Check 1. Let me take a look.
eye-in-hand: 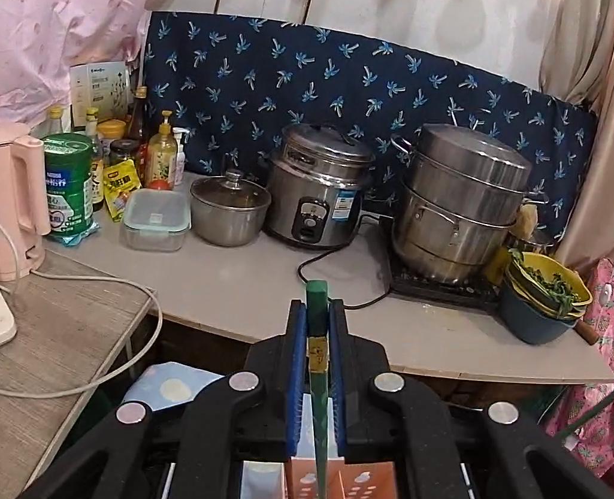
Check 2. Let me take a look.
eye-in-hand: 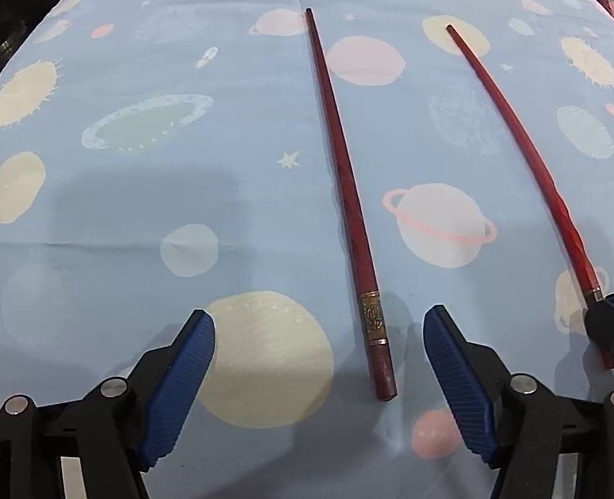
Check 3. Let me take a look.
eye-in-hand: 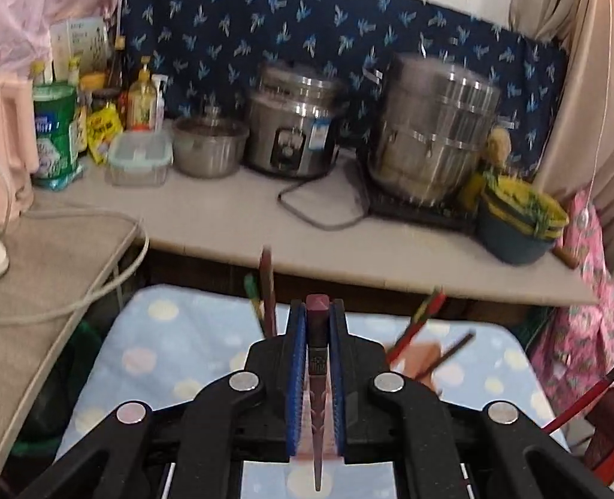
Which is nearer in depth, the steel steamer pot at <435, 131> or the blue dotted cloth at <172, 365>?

the blue dotted cloth

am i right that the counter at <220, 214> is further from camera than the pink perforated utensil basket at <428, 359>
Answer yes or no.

yes

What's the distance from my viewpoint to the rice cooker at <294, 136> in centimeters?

roughly 81.2 cm

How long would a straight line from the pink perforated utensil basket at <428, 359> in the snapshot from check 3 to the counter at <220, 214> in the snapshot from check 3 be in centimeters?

roughly 49.1 cm

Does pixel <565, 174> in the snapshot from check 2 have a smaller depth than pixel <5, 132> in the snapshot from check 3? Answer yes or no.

yes

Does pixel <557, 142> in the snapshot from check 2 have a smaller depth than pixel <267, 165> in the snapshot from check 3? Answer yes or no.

yes

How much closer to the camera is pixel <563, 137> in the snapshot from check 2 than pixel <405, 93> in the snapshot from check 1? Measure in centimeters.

75.3 cm

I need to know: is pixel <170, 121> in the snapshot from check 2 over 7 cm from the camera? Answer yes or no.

yes

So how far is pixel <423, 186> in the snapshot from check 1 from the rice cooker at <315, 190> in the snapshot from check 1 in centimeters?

roughly 23.2 cm

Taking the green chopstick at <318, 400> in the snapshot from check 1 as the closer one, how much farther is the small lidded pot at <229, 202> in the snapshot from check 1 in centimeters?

roughly 65.9 cm

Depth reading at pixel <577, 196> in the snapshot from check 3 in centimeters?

roughly 99.3 cm

